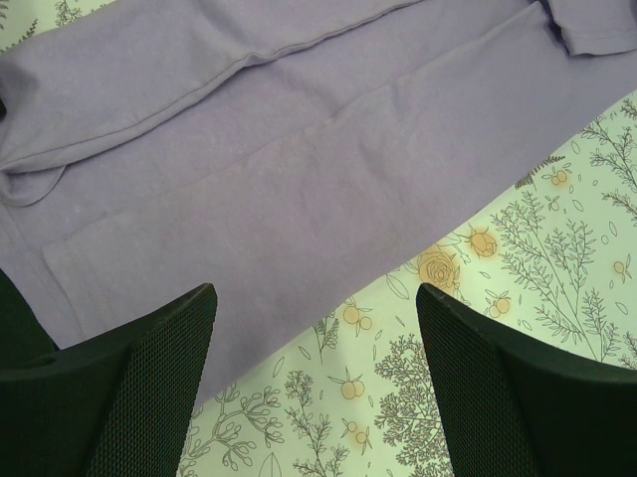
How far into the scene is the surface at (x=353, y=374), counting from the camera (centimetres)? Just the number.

25.0

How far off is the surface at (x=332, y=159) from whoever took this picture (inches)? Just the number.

10.6

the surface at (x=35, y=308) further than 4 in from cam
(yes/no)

Yes.

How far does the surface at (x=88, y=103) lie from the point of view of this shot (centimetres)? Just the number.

25.4

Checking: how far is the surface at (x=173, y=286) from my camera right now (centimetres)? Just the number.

24.5

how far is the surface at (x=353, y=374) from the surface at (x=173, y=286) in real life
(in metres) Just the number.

0.127

